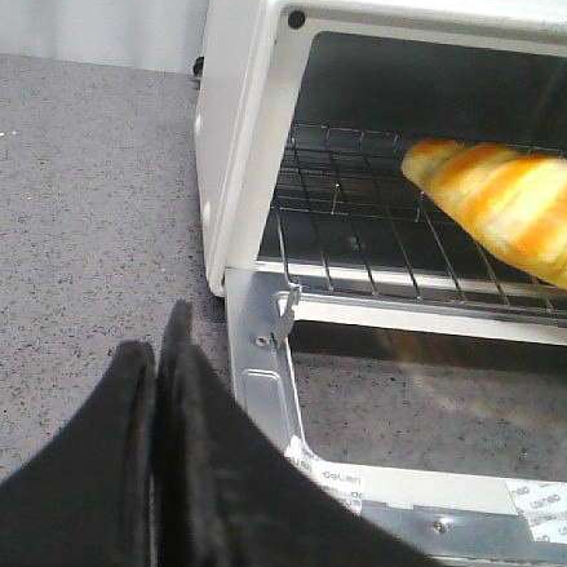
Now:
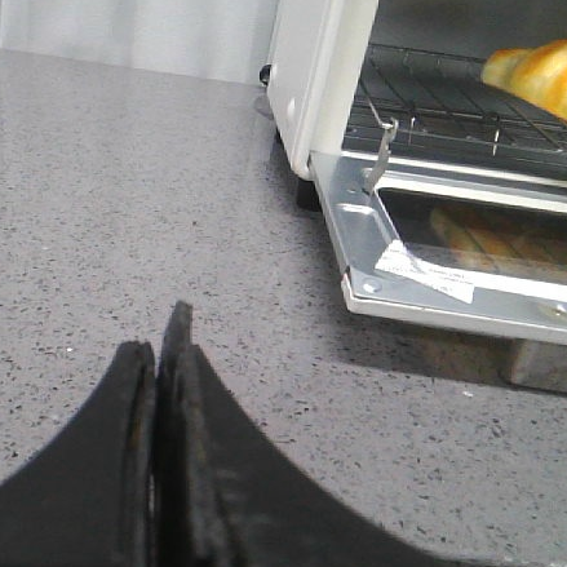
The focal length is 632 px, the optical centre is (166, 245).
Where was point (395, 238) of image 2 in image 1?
[296, 427]
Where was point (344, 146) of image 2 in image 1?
[260, 254]
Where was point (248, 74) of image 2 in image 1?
[182, 63]
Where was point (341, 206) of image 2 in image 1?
[246, 371]
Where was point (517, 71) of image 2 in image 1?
[435, 178]
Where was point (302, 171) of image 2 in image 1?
[216, 289]
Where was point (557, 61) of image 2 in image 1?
[473, 178]
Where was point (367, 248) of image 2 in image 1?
hidden
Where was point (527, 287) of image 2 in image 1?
[414, 485]
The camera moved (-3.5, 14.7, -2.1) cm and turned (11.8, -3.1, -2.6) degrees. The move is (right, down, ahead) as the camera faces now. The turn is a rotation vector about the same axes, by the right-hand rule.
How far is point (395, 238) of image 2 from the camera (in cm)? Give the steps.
Same point in image 1: (296, 427)
Lens distortion: small
Corrected for the turn = (296, 427) rotated by (-11.8, 3.1, 2.6) degrees = (333, 590)
Parallax in y = 590 − 238 = 352 px
Pixels from centre = 590 − 245 = 345 px
Depth = (focal length × move down − pixels from centre × move ahead) ÷ parallax = (632 × 14.7 − 345 × (-2.1)) ÷ 352 = (9290.4 − (-724.5)) ÷ 352 = 10014.9 ÷ 352 = 28.5 cm
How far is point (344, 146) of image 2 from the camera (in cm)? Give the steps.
Same point in image 1: (260, 254)
Lens distortion: small
Corrected for the turn = (260, 254) rotated by (-11.8, 3.1, 2.6) degrees = (295, 392)
Parallax in y = 392 − 146 = 246 px
Pixels from centre = 392 − 245 = 147 px
Depth = (focal length × move down − pixels from centre × move ahead) ÷ parallax = (632 × 14.7 − 147 × (-2.1)) ÷ 246 = (9290.4 − (-308.7)) ÷ 246 = 9599.1 ÷ 246 = 39.0 cm
